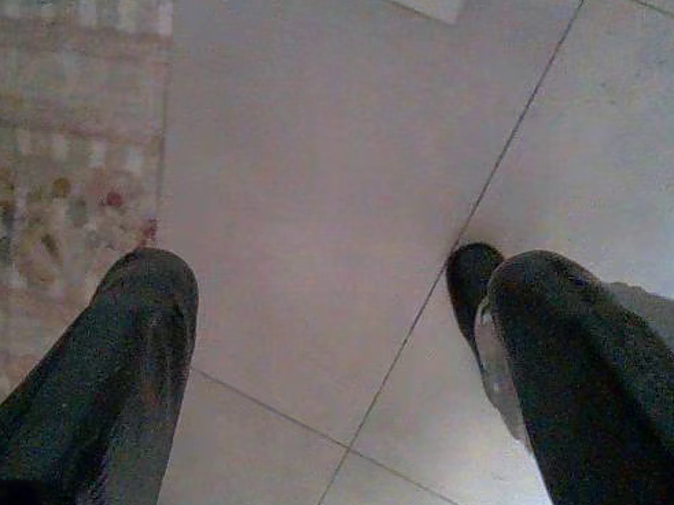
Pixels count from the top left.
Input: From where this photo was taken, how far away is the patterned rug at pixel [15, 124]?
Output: Depth: 25.8 inches.
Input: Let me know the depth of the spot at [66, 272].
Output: Close to 26.7 inches.
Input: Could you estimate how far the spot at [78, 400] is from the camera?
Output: 2.4 inches, roughly.
